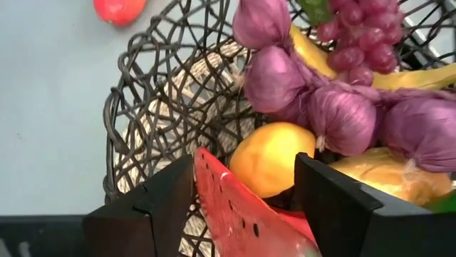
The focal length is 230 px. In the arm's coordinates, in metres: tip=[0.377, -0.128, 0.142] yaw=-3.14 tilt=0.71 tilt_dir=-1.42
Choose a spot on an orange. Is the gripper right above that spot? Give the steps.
Orange: pixel (271, 158)
Where the gripper would land: (251, 181)
Offset right in the image ≈ 0.014 m
Offset up in the image ≈ 0.016 m
Image right, in the arm's axes = (cos(yaw), sin(yaw)) = (cos(-3.14), sin(-3.14)) = (-1.000, -0.002)
Image up, in the arm's axes = (-sin(yaw), cos(yaw)) = (0.002, -1.000)
Move = offset right · image right + offset up · image up = 0.014 · (-1.000, -0.002) + 0.016 · (0.002, -1.000) = (-0.014, -0.016) m
Target = tip + move = (0.377, -0.128) + (-0.014, -0.016) = (0.363, -0.144) m
Distance to move = √((-0.014)² + (-0.016)²) = 0.021 m
Lined up (within 0.02 m)? 0.021 ≥ 0.02, so no
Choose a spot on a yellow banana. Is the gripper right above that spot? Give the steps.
Yellow banana: pixel (399, 77)
Where the gripper would land: (251, 181)
Offset right in the image ≈ 0.118 m
Offset up in the image ≈ 0.079 m
Image right, in the arm's axes = (cos(yaw), sin(yaw)) = (cos(-3.14), sin(-3.14)) = (-1.000, -0.002)
Image up, in the arm's axes = (-sin(yaw), cos(yaw)) = (0.002, -1.000)
Move = offset right · image right + offset up · image up = 0.118 · (-1.000, -0.002) + 0.079 · (0.002, -1.000) = (-0.118, -0.079) m
Target = tip + move = (0.377, -0.128) + (-0.118, -0.079) = (0.259, -0.207) m
Distance to move = √((-0.118)² + (-0.079)²) = 0.142 m
Lined up (within 0.02 m)? 0.142 ≥ 0.02, so no
